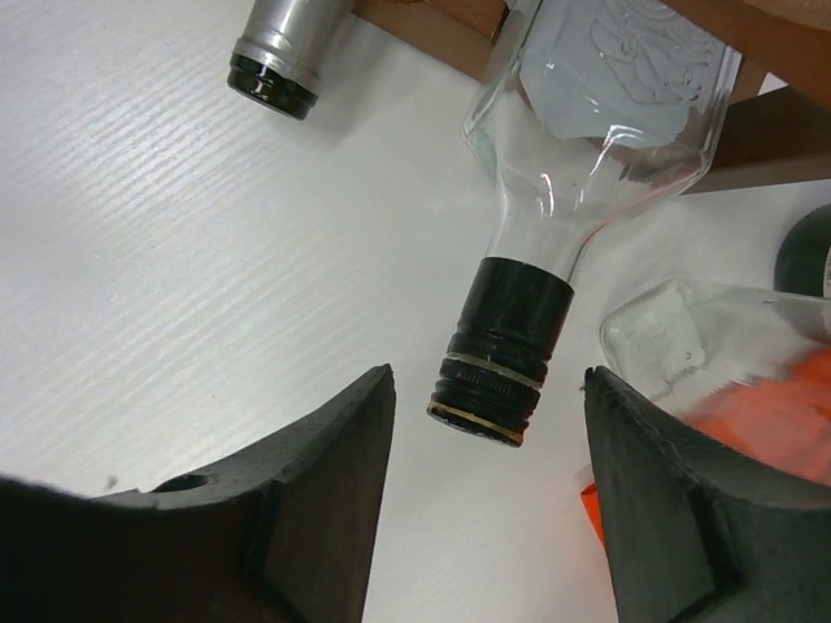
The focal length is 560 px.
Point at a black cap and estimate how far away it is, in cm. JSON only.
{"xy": [499, 357], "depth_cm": 14.9}
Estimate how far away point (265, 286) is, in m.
0.224
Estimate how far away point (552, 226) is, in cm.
15.8
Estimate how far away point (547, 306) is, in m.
0.153
